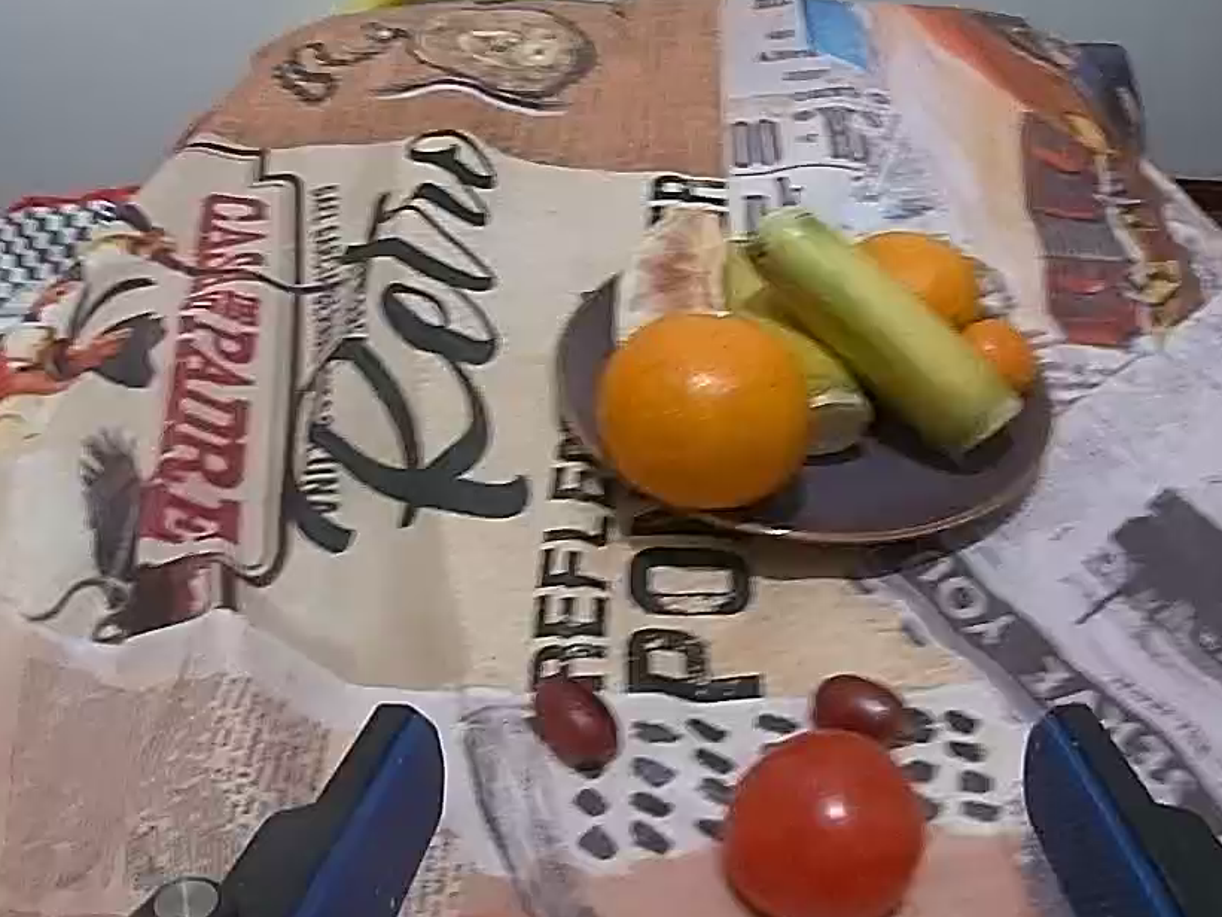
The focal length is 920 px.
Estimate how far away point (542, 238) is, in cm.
43.3
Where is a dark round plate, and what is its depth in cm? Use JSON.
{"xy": [887, 487], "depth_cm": 32.2}
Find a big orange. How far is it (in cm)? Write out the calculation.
Location: (698, 407)
Edges: (599, 410), (807, 410)
Size in pixels = 807 − 599 = 208 px
Actual size ≈ 6.3 cm
Distance = focal length × actual size ÷ size in pixels = 920 × 6.3 ÷ 208 = 27.9 cm
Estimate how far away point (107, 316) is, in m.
0.330
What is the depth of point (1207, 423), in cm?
36.9
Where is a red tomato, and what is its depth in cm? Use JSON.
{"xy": [822, 843], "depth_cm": 19.2}
